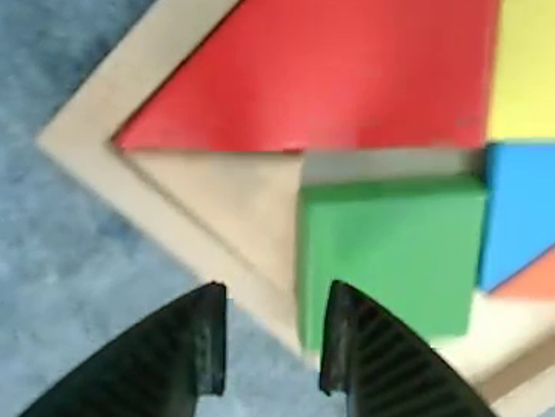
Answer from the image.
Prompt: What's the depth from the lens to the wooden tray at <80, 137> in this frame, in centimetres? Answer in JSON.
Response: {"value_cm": 13.2}

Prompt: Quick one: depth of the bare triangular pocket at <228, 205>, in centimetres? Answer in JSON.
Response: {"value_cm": 13.8}

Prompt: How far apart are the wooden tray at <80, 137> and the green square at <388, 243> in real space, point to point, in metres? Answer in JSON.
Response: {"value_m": 0.063}

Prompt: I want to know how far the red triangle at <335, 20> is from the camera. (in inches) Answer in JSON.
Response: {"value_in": 4.6}

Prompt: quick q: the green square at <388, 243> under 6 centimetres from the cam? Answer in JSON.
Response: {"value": false}

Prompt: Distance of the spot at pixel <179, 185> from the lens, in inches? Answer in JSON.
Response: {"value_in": 5.4}

